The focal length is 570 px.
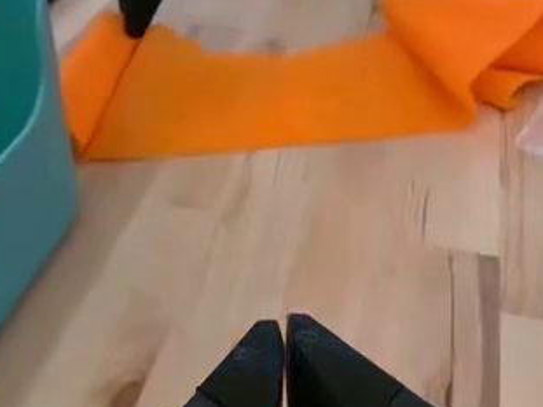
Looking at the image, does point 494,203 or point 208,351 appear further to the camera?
point 494,203

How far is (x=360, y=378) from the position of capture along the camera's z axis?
7.6 cm

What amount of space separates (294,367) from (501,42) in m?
0.309

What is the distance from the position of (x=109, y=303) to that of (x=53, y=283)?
0.104ft

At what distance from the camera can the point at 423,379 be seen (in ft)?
0.708

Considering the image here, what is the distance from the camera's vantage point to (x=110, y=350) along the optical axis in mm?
229

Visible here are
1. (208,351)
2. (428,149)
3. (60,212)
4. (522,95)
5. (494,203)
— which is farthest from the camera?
(522,95)

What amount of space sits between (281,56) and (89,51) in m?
0.128

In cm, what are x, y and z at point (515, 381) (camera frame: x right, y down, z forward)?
(9.2, 6.7, 21.5)

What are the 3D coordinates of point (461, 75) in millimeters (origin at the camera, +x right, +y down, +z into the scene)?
(108, -72, 338)

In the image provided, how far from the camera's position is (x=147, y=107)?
1.154ft

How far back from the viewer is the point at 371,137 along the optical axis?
32.8cm

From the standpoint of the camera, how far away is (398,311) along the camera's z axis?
0.786 ft

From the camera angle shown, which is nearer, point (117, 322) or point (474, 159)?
point (117, 322)

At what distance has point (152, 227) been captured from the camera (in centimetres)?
28.1

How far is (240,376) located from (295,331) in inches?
0.92

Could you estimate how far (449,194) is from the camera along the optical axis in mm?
292

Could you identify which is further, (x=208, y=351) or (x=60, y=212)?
(x=60, y=212)

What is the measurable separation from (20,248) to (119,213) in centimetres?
6.7

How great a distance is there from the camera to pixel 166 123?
0.342 metres

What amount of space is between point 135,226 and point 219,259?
0.164 feet

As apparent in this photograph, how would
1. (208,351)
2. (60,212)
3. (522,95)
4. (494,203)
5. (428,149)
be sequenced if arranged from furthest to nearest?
(522,95) > (428,149) > (494,203) > (60,212) > (208,351)

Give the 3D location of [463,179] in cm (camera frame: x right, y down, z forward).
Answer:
(9.8, -1.2, 30.0)
